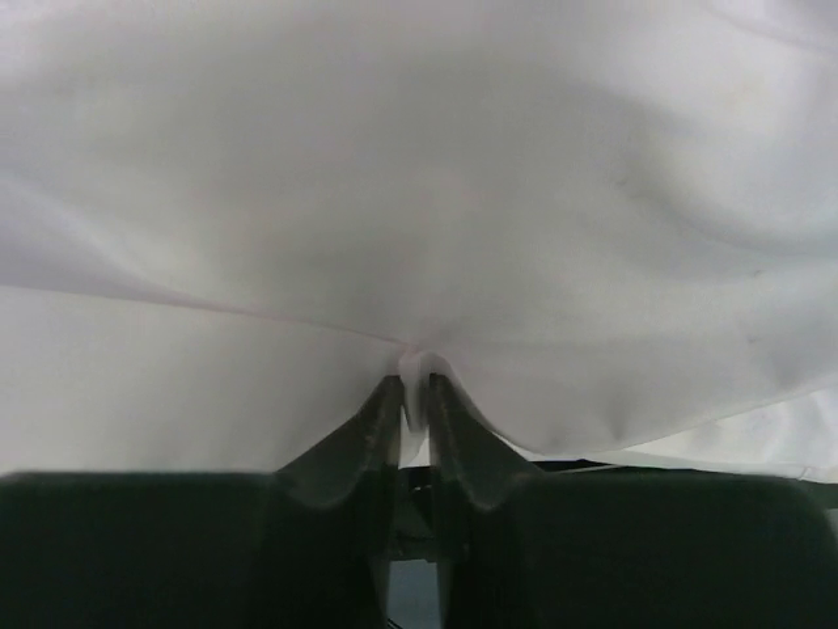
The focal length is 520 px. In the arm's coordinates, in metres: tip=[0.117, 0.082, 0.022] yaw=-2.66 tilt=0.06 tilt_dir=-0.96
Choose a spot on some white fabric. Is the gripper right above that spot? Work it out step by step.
White fabric: at (571, 199)
Going straight down, the gripper lands at: (414, 386)
Gap right in the image: about 0.032 m
Gap up in the image: about 0.063 m
Image right, in the arm's axes = (cos(yaw), sin(yaw)) = (cos(-2.66), sin(-2.66)) = (-0.886, -0.463)
Image up, in the arm's axes = (-sin(yaw), cos(yaw)) = (0.463, -0.886)
Move = gap right * image right + gap up * image up = 0.032 * (-0.886, -0.463) + 0.063 * (0.463, -0.886) = (0.001, -0.071) m
New position = tip + move = (0.117, 0.082) + (0.001, -0.071) = (0.118, 0.011) m
Length of the move = sqrt(0.001^2 + (-0.071)^2) = 0.071 m
Lined up (within 0.02 m)? 0.071 >= 0.02, so no
